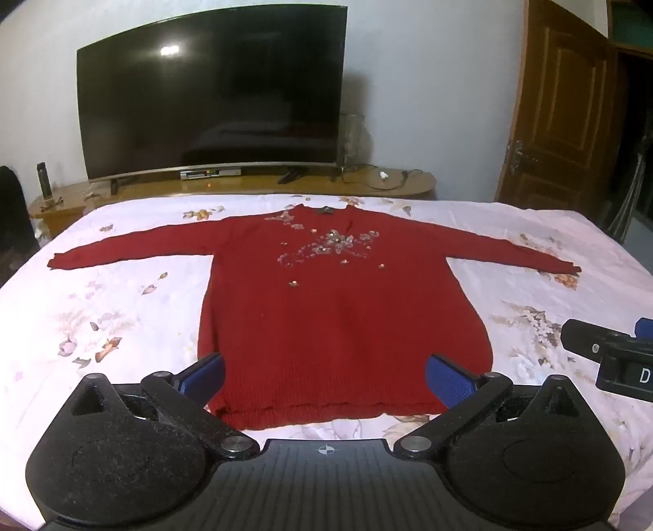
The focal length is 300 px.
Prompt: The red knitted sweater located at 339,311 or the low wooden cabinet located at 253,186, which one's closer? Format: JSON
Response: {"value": "red knitted sweater"}

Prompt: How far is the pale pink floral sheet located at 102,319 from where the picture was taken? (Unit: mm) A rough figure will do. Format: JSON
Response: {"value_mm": 387}

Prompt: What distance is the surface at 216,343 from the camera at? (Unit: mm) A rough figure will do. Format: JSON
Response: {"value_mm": 375}

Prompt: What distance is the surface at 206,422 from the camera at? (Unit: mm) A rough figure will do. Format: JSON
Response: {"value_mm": 68}

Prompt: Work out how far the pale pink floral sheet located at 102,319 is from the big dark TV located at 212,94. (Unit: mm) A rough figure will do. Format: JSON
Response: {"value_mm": 1012}

